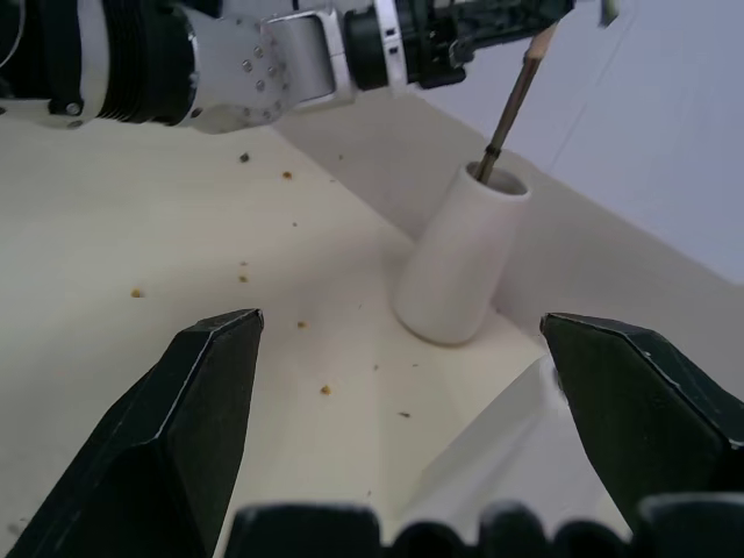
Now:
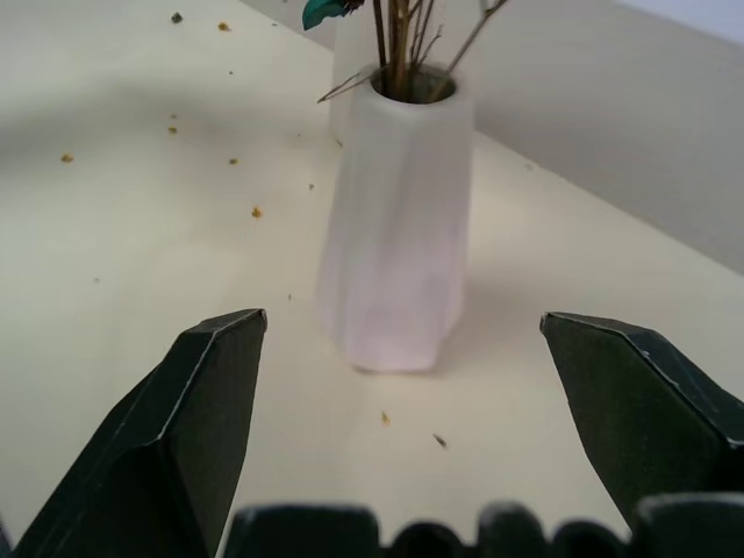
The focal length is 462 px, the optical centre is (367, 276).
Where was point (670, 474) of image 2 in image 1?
on the gripper
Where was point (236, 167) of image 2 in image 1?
[304, 331]
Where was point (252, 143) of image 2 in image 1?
[318, 305]
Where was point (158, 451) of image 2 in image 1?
on the gripper
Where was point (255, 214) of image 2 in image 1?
[325, 388]
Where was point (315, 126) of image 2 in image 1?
[375, 296]
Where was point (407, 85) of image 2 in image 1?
hidden
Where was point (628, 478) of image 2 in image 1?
on the gripper
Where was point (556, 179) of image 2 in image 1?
hidden
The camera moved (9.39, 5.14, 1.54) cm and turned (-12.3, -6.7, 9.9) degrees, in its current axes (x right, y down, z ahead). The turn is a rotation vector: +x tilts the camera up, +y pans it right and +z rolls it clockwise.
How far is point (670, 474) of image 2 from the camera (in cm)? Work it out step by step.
Match in image 1: it moves with the camera, so can't triangulate
Depth by eye: about 6.5 cm
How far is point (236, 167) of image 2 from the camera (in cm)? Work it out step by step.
Match in image 1: (304, 331)
Lens distortion: small
Corrected for the turn = (304, 331) rotated by (12.3, 6.7, -9.9) degrees = (360, 237)
Parallax in x = 360 - 236 = 124 px
Pixels from centre = 360 - 367 = -7 px
Depth = (focal length * move right - pixels from centre * move ahead) / parallax = (462 * 9.39 - (-7) * 1.54) / 124 = (4338.18 - (-10.78)) / 124 = 4348.96 / 124 = 35.1 cm
